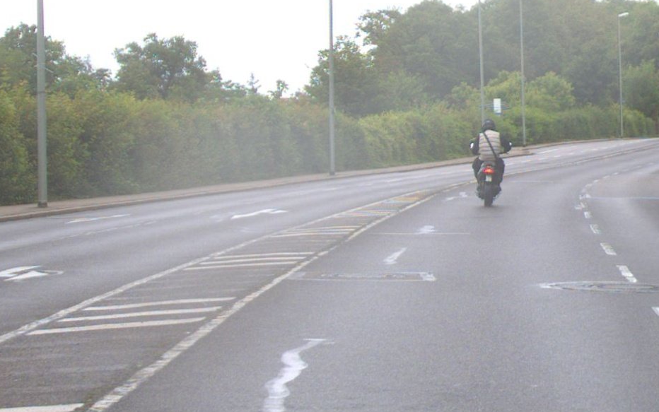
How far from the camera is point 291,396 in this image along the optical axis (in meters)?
12.2

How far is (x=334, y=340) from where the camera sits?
15.3 meters

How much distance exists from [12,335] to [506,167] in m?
29.6

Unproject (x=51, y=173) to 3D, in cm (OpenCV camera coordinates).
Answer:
(-618, -73, 5436)

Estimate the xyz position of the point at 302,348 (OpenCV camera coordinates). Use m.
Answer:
(-0.16, 0.86, 14.77)

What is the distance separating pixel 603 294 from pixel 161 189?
3792cm

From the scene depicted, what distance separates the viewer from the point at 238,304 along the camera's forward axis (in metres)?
18.0

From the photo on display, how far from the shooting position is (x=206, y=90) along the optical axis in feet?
234

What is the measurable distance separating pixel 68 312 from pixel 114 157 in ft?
142

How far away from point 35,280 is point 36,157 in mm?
32579

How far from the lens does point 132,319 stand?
1669cm

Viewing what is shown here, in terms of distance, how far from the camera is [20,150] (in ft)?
173

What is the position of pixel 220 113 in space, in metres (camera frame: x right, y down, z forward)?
(-3.32, -2.80, 74.27)

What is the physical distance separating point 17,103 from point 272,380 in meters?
40.0

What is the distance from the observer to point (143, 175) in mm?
62810

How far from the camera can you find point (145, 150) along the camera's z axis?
6188cm

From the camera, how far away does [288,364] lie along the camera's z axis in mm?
13765

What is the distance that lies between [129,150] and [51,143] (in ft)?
22.8
